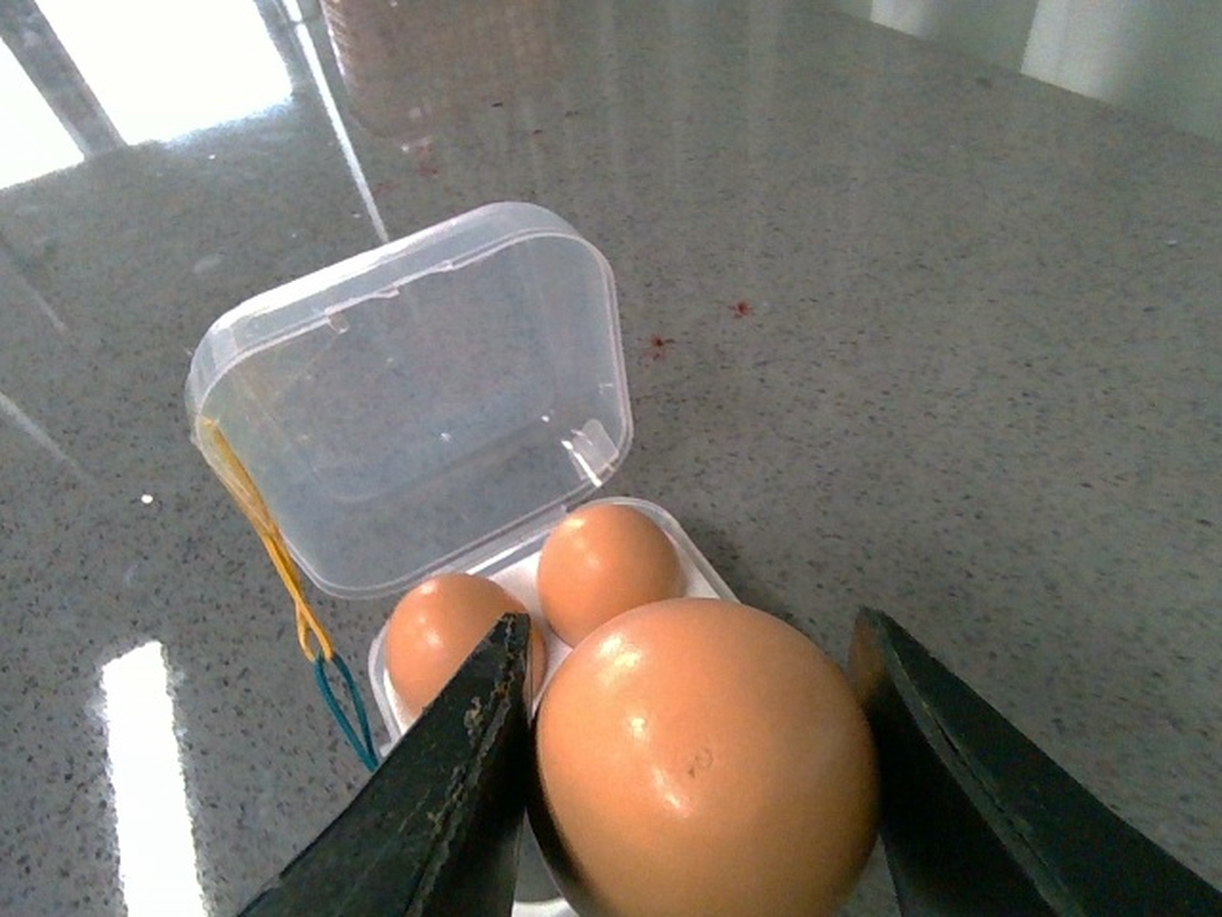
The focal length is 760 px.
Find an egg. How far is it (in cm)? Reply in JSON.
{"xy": [707, 763], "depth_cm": 7.3}
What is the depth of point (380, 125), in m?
0.571
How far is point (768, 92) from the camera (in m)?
0.526
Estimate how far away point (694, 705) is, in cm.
7.7
